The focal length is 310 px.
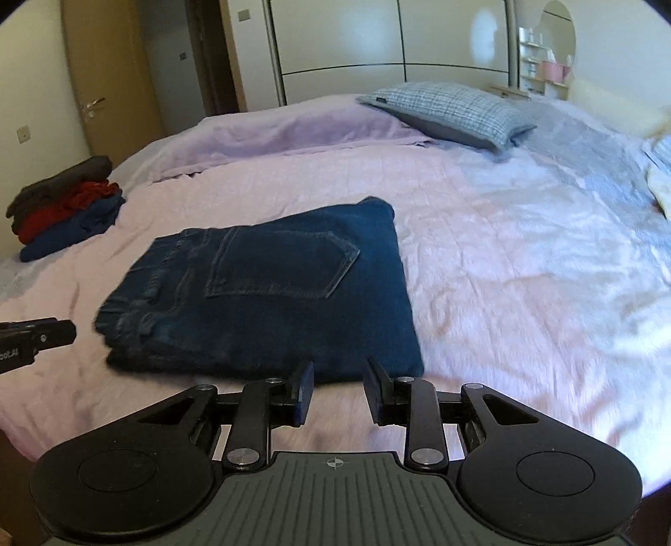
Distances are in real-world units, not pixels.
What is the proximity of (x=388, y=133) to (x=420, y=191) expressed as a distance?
28.0cm

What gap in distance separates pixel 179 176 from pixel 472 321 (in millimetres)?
740

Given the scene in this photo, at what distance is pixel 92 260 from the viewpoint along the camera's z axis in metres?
0.436

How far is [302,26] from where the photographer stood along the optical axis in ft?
4.325

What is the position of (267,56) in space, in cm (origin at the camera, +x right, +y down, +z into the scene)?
(-35.0, -131.9, 140.3)

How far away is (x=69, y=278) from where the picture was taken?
0.394 meters

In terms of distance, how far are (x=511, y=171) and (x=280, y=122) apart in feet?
1.802

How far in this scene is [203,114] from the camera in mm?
2035

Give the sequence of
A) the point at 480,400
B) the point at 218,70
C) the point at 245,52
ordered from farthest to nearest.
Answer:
the point at 218,70
the point at 245,52
the point at 480,400

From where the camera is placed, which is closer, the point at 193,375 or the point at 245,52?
the point at 193,375

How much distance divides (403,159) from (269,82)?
1378 mm

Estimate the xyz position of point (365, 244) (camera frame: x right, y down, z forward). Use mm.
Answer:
(38, -44, 317)

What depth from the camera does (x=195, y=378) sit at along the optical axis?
22.8 centimetres

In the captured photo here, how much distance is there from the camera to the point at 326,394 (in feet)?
0.687

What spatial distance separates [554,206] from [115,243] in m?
0.758

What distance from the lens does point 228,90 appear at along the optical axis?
1992mm

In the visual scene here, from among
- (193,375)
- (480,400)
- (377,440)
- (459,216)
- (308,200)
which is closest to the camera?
(480,400)

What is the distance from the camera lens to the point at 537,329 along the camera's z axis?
8.98 inches

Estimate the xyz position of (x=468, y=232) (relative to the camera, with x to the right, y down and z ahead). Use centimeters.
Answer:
(17.8, -7.0, 36.4)

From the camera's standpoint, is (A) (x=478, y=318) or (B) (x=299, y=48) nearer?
(A) (x=478, y=318)

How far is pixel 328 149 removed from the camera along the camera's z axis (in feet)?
2.255

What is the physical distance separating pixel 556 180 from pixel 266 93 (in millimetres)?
1633
